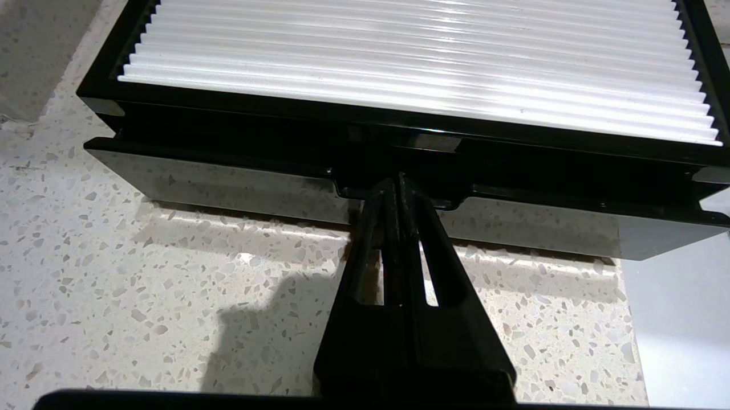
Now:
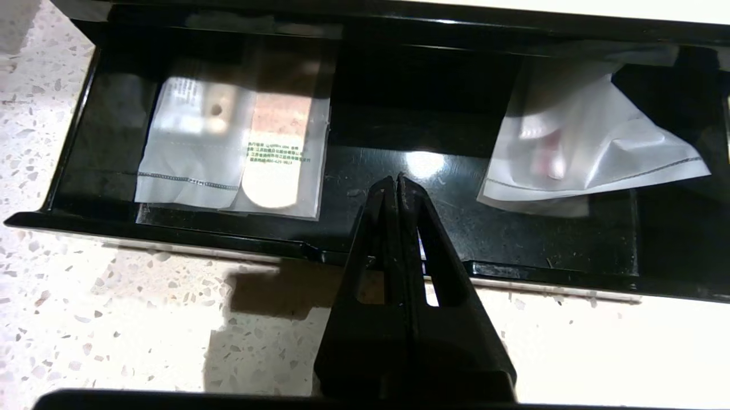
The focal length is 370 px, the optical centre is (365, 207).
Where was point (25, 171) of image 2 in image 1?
[31, 237]
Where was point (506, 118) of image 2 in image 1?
hidden
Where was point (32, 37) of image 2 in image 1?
[51, 106]
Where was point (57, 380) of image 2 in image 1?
out of view
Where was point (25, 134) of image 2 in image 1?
[34, 199]
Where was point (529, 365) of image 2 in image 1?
out of view
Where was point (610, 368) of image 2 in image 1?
out of view
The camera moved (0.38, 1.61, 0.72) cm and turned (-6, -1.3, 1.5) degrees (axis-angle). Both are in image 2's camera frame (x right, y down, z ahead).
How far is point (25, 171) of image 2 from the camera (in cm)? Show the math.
Same point in image 1: (31, 237)
Lens distortion: small
Corrected for the turn = (31, 237) rotated by (6, 1.3, -1.5) degrees = (48, 206)
Disparity in y = 206 − 171 = 35 px
Pixels from centre = 206 − 207 = -1 px
Depth = (focal length × move down − pixels from centre × move ahead) / disparity = (370 × 1.61 − (-1) × 0.72) / 35 = (595.7 − (-0.72)) / 35 = 596.42 / 35 = 17.0 cm
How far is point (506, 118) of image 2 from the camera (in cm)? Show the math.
Same point in image 1: hidden, so can't triangulate
Estimated depth ≈ 15.1 cm
